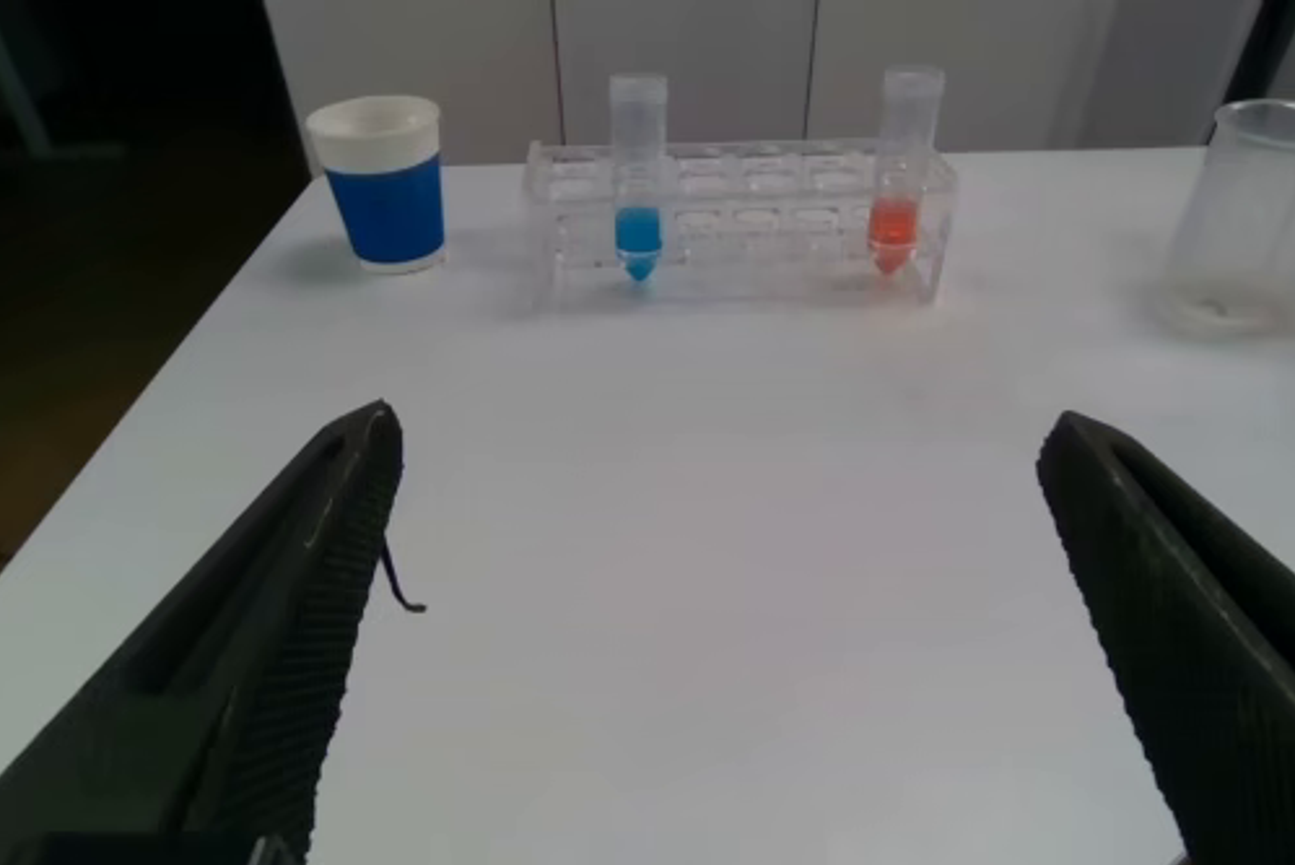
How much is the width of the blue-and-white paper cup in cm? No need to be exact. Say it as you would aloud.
six centimetres
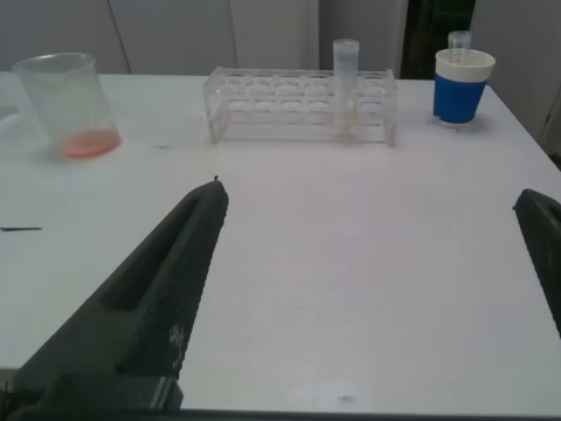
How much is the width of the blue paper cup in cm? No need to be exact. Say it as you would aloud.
six centimetres
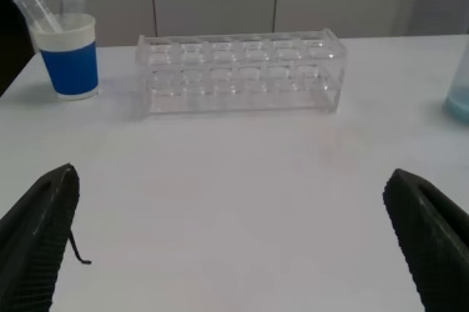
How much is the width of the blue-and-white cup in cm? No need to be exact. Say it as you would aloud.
six centimetres
